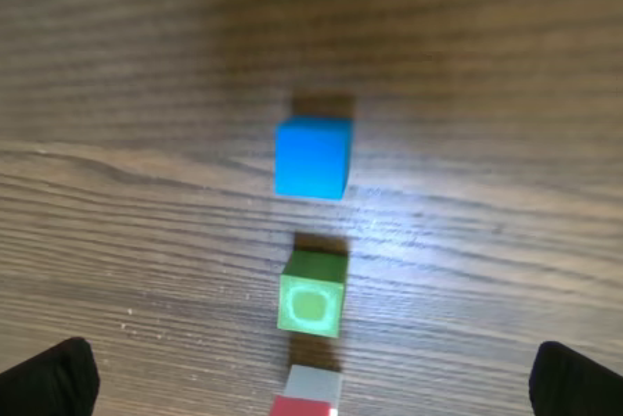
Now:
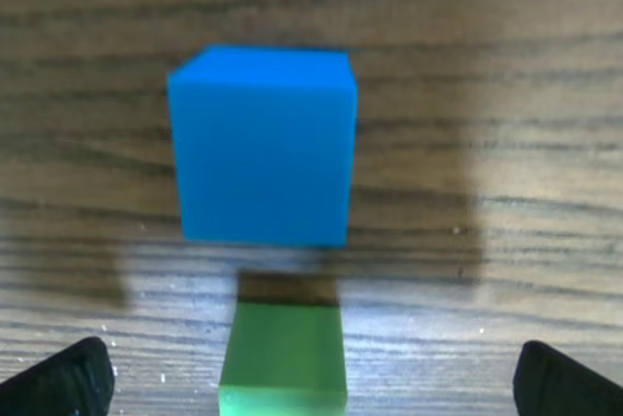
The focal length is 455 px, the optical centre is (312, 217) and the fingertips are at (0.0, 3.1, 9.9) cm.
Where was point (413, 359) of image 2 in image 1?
[391, 296]
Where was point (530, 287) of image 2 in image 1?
[456, 252]
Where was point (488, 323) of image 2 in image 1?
[433, 274]
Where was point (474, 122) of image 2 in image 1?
[414, 156]
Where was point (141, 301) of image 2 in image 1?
[244, 245]
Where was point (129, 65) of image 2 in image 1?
[256, 124]
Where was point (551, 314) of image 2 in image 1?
[470, 271]
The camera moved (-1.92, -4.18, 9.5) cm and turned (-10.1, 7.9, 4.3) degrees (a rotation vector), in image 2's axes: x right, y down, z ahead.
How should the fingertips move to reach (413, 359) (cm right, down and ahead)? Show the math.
Same point in image 1: (391, 296)
Lens distortion: small
Corrected for the turn = (391, 296) rotated by (10.1, -7.9, -4.3) degrees = (329, 211)
Parallax in y = 211 - 359 = -148 px
Pixels from centre = 211 - 217 = -6 px
Depth = (focal length · move down - pixels from centre · move ahead) / parallax = (455 · (-4.18) - (-6) · 9.5) / (-148) = (-1901.9 - (-57)) / (-148) = -1844.9 / (-148) = 12.5 cm
Right of the camera = (x - centre x) · depth / focal length = (413 - 312) · 12.5 / 455 = 2.8 cm
Down from the camera = (y - centre y) · depth / focal length = (359 - 217) · 12.5 / 455 = 3.9 cm
Offset = (right, down, depth) - fingertips = (2.8, 3.9, 12.5) - (0.0, 3.1, 9.9) = (2.8, 0.8, 2.6) cm
Would closing now pinch that exact spot? no
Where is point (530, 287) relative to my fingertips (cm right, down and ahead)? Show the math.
Same point in image 1: (456, 252)
Lens distortion: small
Corrected for the turn = (456, 252) rotated by (10.1, -7.9, -4.3) degrees = (389, 163)
Parallax in x = 389 - 530 = -141 px
Pixels from centre = 389 - 312 = 77 px
Depth = (focal length · move right - pixels from centre · move ahead) / parallax = (455 · (-1.92) - 77 · 9.5) / (-141) = (-873.6 - 731.5) / (-141) = -1605.1 / (-141) = 11.4 cm
Right of the camera = (x - centre x) · depth / focal length = (530 - 312) · 11.4 / 455 = 5.5 cm
Down from the camera = (y - centre y) · depth / focal length = (287 - 217) · 11.4 / 455 = 1.8 cm
Offset = (right, down, depth) - fingertips = (5.5, 1.8, 11.4) - (0.0, 3.1, 9.9) = (5.5, -1.3, 1.5) cm
Would closing now pinch that exact spot? no
